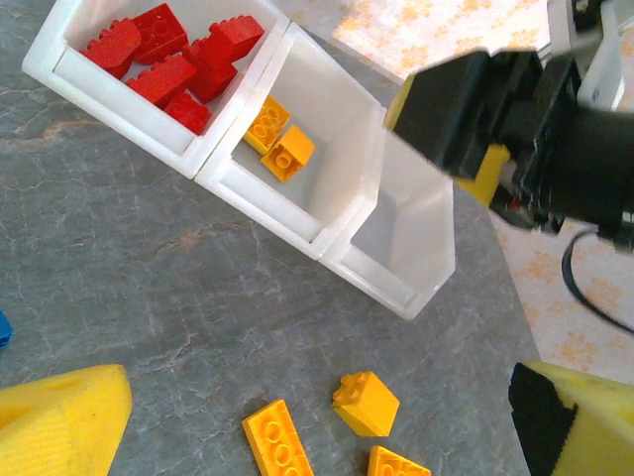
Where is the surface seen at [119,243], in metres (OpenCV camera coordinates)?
(-0.129, 0.003, 0.259)

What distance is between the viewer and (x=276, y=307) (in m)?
0.319

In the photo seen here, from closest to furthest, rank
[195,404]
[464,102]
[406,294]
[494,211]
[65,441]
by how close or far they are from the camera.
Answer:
[65,441], [464,102], [494,211], [195,404], [406,294]

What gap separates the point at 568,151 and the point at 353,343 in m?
0.238

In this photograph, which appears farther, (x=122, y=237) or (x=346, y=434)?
(x=346, y=434)

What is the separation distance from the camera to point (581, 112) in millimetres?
185

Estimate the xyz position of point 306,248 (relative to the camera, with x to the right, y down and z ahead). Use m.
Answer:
(-0.005, 0.008, 0.325)

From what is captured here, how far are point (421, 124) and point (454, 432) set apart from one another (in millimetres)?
337

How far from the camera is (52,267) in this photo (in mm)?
229

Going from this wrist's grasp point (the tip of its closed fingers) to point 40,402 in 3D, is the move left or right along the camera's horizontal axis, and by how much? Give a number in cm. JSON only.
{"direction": "left", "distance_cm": 5.3}

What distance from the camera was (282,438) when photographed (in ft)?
0.880

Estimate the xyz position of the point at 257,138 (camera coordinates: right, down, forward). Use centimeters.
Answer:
(-5.0, -9.0, 35.1)

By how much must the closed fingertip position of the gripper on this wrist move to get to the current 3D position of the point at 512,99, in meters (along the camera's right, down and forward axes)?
(0.093, -0.100, 0.088)

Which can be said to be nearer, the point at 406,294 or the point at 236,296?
the point at 236,296

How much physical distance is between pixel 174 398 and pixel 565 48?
0.293 meters

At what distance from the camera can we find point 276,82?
0.399 meters

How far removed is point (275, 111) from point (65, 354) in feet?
0.876

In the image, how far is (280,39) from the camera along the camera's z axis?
1.094 ft

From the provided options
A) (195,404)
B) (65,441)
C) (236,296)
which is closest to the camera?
(65,441)

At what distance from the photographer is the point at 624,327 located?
54.8cm

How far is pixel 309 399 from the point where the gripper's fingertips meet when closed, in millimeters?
230

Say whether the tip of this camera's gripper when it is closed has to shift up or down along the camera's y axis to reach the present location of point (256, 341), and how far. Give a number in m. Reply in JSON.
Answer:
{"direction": "down", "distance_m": 0.043}

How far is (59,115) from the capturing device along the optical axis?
26.7 cm

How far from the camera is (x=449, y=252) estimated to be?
378 millimetres

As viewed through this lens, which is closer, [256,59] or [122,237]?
[122,237]

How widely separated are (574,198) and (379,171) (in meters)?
0.184

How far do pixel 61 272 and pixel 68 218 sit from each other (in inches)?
1.41
